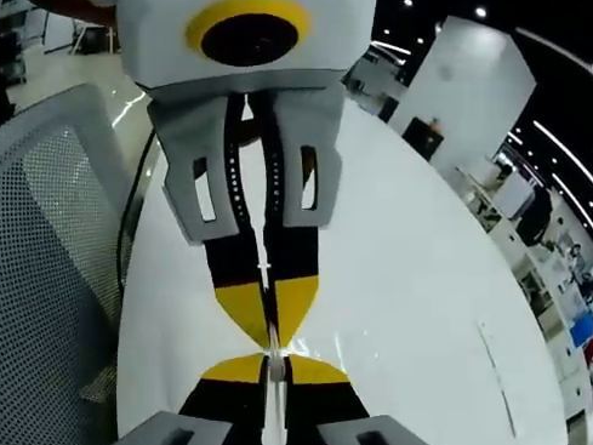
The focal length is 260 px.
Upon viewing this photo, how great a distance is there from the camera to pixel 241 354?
20.9 cm

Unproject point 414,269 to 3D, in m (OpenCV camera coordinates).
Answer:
(0.221, 0.086, 0.438)

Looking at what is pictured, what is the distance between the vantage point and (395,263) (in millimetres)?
422

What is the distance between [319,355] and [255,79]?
0.251m

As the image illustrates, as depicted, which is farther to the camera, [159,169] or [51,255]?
[159,169]

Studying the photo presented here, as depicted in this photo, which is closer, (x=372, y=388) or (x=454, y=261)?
(x=372, y=388)

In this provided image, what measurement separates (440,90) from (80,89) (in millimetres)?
2621

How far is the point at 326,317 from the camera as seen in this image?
28.1 cm

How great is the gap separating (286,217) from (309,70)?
69mm

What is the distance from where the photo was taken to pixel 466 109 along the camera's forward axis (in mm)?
1793

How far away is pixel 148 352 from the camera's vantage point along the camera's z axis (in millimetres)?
170

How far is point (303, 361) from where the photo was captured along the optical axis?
0.103 metres

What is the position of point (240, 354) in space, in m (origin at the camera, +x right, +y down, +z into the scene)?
(-0.049, 0.121, 0.208)

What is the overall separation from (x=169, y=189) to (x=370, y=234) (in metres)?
0.391

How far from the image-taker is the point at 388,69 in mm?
3884

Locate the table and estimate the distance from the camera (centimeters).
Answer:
[406, 308], 35.2 centimeters

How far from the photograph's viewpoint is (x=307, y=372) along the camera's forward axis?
9.3 centimetres

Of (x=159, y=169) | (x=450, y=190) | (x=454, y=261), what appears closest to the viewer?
(x=159, y=169)

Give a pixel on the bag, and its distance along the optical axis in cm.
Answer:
(275, 370), 10.3 cm
